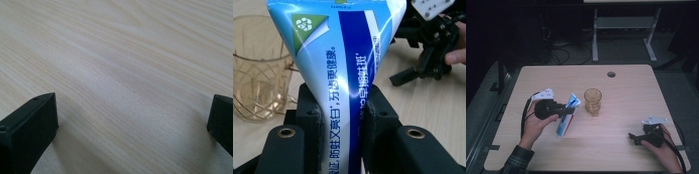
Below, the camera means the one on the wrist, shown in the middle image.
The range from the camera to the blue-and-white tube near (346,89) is 9 cm.
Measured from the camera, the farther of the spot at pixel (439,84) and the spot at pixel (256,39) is the spot at pixel (439,84).
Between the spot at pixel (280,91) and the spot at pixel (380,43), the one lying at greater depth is the spot at pixel (280,91).
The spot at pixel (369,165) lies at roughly 8 cm from the camera.
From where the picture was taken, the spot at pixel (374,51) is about 9 cm away.
